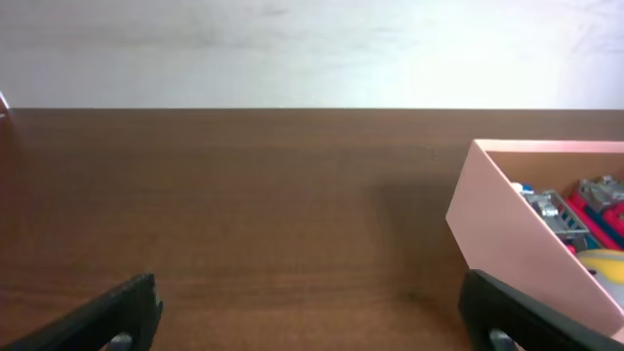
The estimated depth of pixel 357,87 from the camera is 594 millimeters.
Seen from the camera, pixel 400,98 lies at a depth of 611 millimeters.
Of pixel 398,84 and pixel 175,191, the one in front from the camera's view is pixel 175,191.
The distance from the camera to pixel 141,36 is 529 millimeters.
The distance from the camera to pixel 318,136 comes out to 521 millimeters.
The estimated depth of pixel 277,131 from the camera is 531 millimeters.
